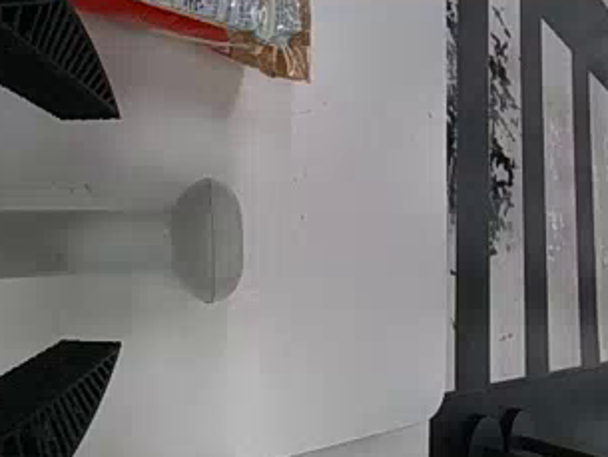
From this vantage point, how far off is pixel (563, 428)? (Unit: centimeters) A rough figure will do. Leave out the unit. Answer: 271
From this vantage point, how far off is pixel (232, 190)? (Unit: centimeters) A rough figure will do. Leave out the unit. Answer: 30
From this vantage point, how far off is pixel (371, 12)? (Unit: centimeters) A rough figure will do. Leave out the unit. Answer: 43
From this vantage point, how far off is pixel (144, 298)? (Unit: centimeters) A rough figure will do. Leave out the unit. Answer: 26
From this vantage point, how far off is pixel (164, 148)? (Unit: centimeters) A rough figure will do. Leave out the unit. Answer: 27
